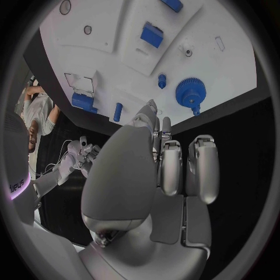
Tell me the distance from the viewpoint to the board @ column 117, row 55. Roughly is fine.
Approximately 9 centimetres.
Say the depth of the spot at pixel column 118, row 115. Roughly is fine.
18 centimetres or so.
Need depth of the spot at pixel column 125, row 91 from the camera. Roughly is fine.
The camera is 16 centimetres from the spot at pixel column 125, row 91.
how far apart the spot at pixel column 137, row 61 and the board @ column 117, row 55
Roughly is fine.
Best guess: 3 centimetres.
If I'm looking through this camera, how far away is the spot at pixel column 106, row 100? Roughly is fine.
Close to 19 centimetres.
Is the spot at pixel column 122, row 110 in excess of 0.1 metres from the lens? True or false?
True.
